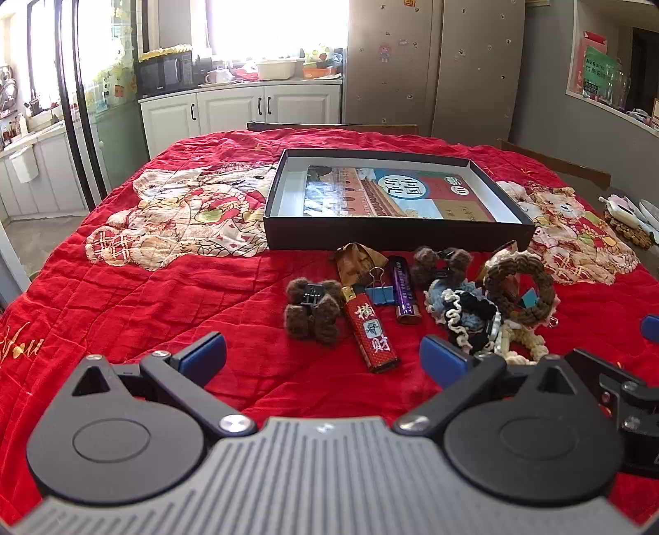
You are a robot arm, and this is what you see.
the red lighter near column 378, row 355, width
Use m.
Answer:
0.022m.
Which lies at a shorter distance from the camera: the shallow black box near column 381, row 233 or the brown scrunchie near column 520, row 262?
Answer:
The brown scrunchie.
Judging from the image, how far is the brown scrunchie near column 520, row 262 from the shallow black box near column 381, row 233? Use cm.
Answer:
14.4cm.
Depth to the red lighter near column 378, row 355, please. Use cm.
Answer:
21.3cm.
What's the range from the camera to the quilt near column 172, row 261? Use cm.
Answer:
30.7cm.
